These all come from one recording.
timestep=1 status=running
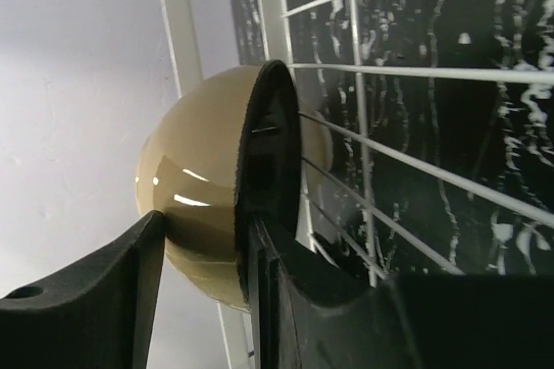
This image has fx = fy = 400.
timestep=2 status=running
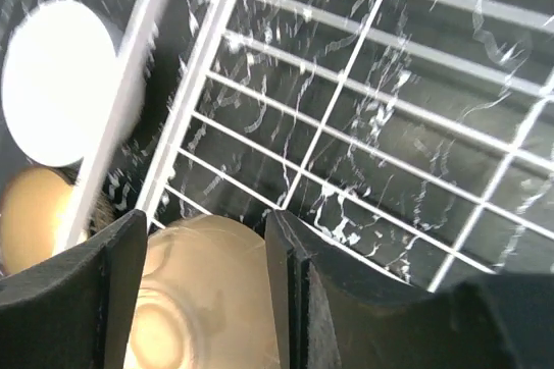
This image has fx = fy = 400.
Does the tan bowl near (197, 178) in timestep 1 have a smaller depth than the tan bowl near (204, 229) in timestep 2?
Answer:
yes
